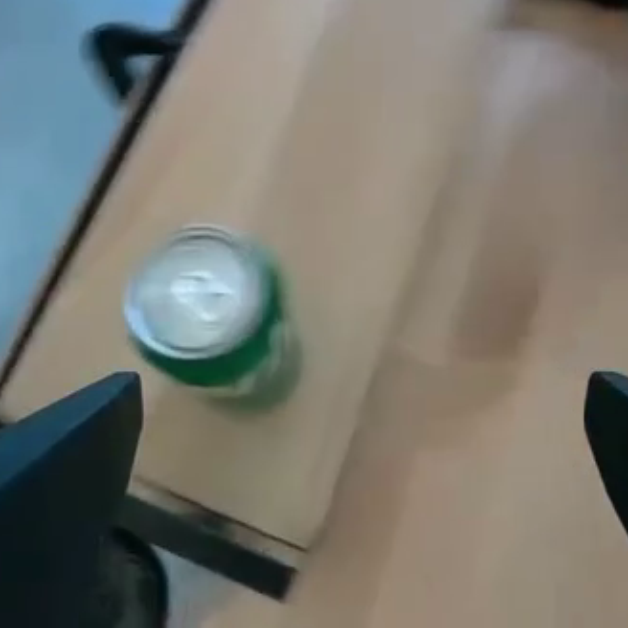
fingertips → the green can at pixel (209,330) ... 130 mm
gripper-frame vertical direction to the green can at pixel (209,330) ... down
